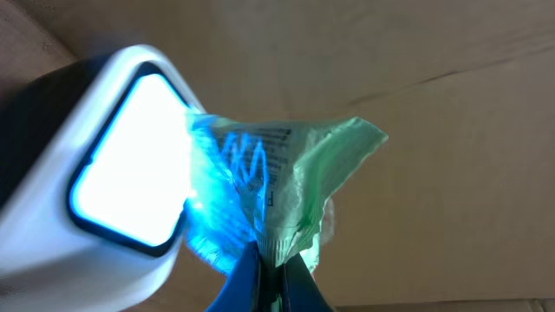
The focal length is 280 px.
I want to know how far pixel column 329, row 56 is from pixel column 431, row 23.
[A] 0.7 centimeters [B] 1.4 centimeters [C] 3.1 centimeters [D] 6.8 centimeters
D
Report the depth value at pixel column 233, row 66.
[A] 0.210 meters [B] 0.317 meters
A
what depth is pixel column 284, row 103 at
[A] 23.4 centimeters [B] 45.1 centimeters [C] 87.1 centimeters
A
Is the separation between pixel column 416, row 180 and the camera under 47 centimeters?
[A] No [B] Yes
B
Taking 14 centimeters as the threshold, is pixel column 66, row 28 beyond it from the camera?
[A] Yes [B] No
A
